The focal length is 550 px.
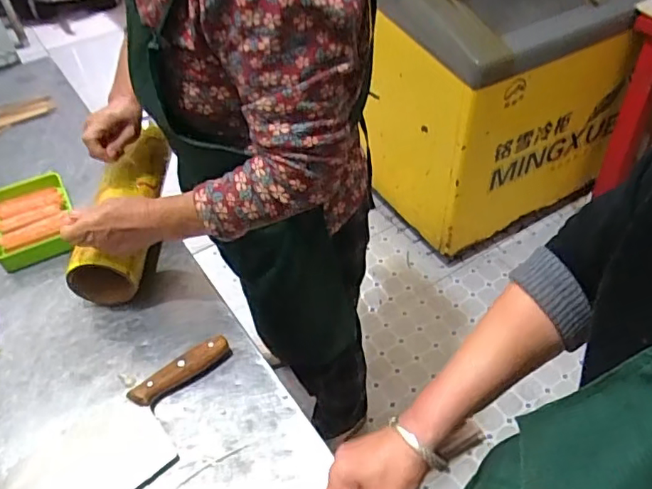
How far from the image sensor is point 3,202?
903 mm

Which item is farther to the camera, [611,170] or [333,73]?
[611,170]

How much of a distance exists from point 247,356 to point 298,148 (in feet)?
0.926

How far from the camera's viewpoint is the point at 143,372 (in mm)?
708

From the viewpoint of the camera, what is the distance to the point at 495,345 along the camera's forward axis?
456 mm

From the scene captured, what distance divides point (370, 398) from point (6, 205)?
38.37 inches

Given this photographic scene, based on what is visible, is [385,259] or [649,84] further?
[385,259]

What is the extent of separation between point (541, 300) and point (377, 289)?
1.269 meters

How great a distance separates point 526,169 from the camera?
1604 millimetres

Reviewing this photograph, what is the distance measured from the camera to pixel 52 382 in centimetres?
70.0

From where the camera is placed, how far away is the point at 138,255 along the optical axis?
0.737 meters

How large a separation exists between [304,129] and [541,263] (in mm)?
280

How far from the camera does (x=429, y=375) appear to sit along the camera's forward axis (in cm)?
152.9

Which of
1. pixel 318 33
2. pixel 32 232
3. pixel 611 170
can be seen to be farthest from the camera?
pixel 611 170

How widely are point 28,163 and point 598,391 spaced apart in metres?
1.070

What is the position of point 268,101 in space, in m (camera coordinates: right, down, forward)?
(-0.060, -0.151, 0.579)

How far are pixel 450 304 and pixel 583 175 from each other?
644mm

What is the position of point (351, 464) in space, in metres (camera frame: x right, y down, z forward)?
(0.021, 0.180, 0.448)

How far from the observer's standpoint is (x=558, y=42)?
4.441 ft

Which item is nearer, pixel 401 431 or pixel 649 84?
pixel 401 431

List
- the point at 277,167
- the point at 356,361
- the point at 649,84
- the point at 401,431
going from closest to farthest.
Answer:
the point at 401,431
the point at 277,167
the point at 356,361
the point at 649,84

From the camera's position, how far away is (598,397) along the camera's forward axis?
29.0cm

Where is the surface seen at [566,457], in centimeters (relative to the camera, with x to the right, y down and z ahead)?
(13.8, 12.3, 30.7)
